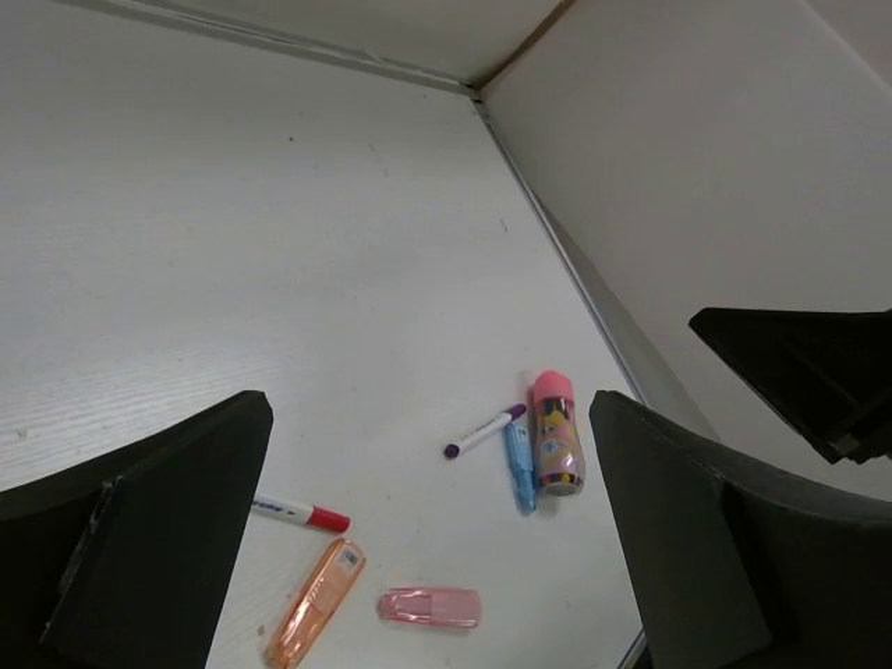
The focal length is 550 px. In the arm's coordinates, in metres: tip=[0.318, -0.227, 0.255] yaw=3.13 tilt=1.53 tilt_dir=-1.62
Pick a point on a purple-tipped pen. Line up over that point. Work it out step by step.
Purple-tipped pen: at (484, 431)
Going straight down, the gripper lands at: (169, 572)
Error right in the picture ≈ 0.238 m
Error up in the picture ≈ 0.159 m
Picture right, in the arm's axes = (cos(yaw), sin(yaw)) = (cos(3.13), sin(3.13)) = (-1.000, 0.012)
Picture up, in the arm's axes = (-sin(yaw), cos(yaw)) = (-0.012, -1.000)
Move = error right * picture right + error up * picture up = 0.238 * (-1.000, 0.012) + 0.159 * (-0.012, -1.000) = (-0.240, -0.156) m
Target = tip + move = (0.318, -0.227) + (-0.240, -0.156) = (0.078, -0.383) m
Distance to move = sqrt((-0.240)^2 + (-0.156)^2) = 0.286 m
Lined up before moving (within 0.02 m)? 0.286 >= 0.02, so no
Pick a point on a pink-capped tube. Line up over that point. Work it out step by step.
Pink-capped tube: at (556, 434)
Going straight down, the gripper lands at: (169, 572)
Error right in the picture ≈ 0.310 m
Error up in the picture ≈ 0.167 m
Picture right, in the arm's axes = (cos(yaw), sin(yaw)) = (cos(3.13), sin(3.13)) = (-1.000, 0.012)
Picture up, in the arm's axes = (-sin(yaw), cos(yaw)) = (-0.012, -1.000)
Move = error right * picture right + error up * picture up = 0.310 * (-1.000, 0.012) + 0.167 * (-0.012, -1.000) = (-0.312, -0.163) m
Target = tip + move = (0.318, -0.227) + (-0.312, -0.163) = (0.006, -0.390) m
Distance to move = sqrt((-0.312)^2 + (-0.163)^2) = 0.352 m
Lined up before moving (within 0.02 m)? 0.352 >= 0.02, so no
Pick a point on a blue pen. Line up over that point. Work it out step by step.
Blue pen: at (519, 467)
Going straight down, the gripper lands at: (169, 572)
Error right in the picture ≈ 0.280 m
Error up in the picture ≈ 0.133 m
Picture right, in the arm's axes = (cos(yaw), sin(yaw)) = (cos(3.13), sin(3.13)) = (-1.000, 0.012)
Picture up, in the arm's axes = (-sin(yaw), cos(yaw)) = (-0.012, -1.000)
Move = error right * picture right + error up * picture up = 0.280 * (-1.000, 0.012) + 0.133 * (-0.012, -1.000) = (-0.282, -0.130) m
Target = tip + move = (0.318, -0.227) + (-0.282, -0.130) = (0.036, -0.357) m
Distance to move = sqrt((-0.282)^2 + (-0.130)^2) = 0.311 m
Lined up before moving (within 0.02 m)? 0.311 >= 0.02, so no
